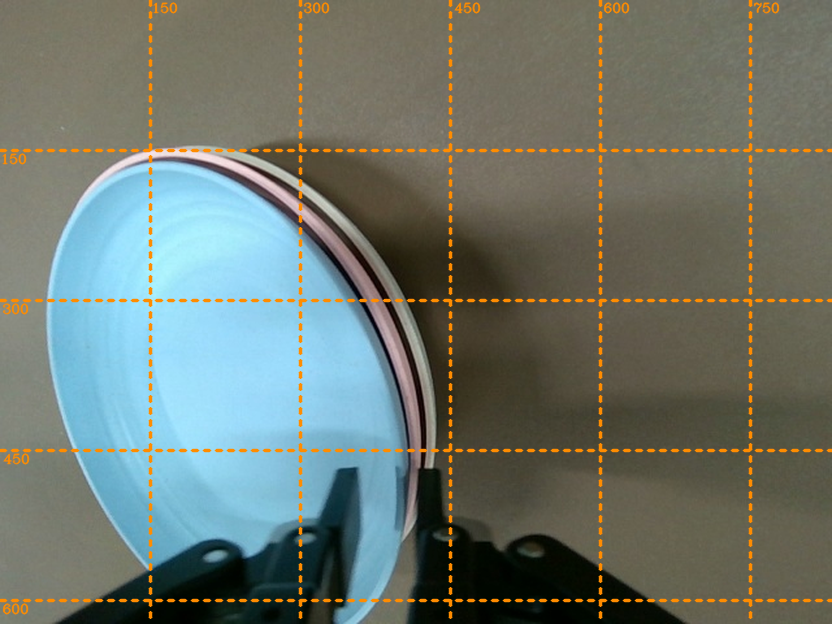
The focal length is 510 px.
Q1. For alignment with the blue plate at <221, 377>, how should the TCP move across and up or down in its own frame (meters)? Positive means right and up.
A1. [-0.078, +0.023]

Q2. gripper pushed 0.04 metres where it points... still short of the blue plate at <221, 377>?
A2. Yes

